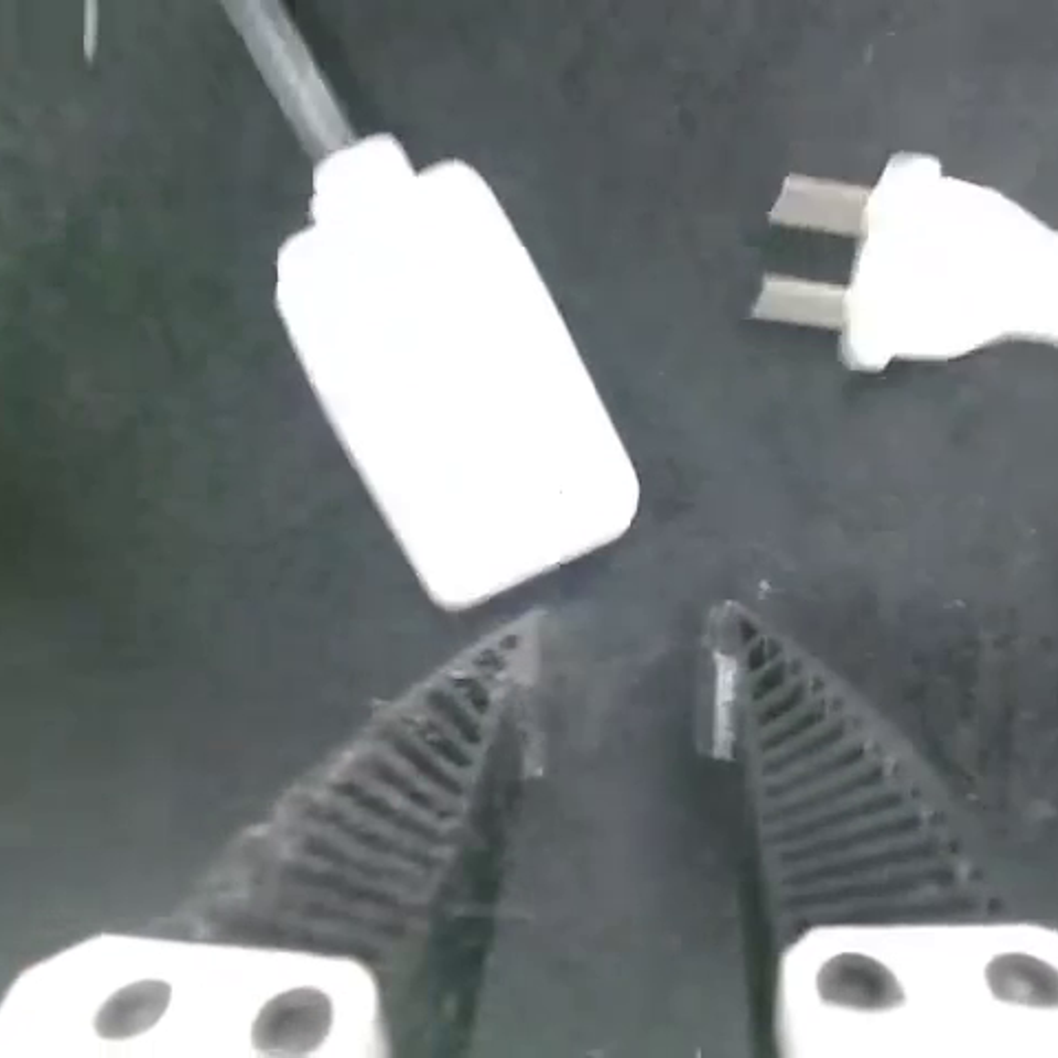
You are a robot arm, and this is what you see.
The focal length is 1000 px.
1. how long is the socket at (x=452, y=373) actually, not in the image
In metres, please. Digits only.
0.060
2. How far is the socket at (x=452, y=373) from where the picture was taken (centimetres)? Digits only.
12.8
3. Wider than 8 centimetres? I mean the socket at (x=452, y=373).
no
